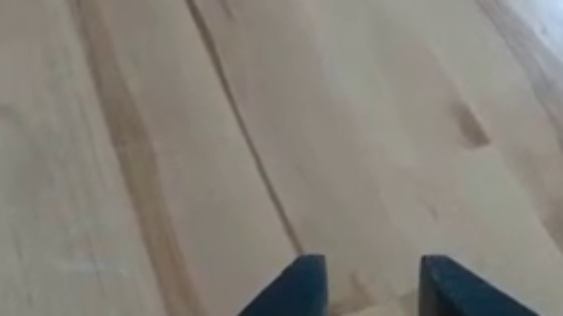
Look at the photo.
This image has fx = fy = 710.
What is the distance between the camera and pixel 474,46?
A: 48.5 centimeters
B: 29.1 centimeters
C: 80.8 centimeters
B
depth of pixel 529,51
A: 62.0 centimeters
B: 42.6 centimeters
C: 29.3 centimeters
C
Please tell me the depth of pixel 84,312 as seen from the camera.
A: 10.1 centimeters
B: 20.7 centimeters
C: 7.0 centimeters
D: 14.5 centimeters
B
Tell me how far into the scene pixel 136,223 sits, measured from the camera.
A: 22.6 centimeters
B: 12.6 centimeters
A
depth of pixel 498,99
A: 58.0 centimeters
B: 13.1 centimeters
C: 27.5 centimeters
C
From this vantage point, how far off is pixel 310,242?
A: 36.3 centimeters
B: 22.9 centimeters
B
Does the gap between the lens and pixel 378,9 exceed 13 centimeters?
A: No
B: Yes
B
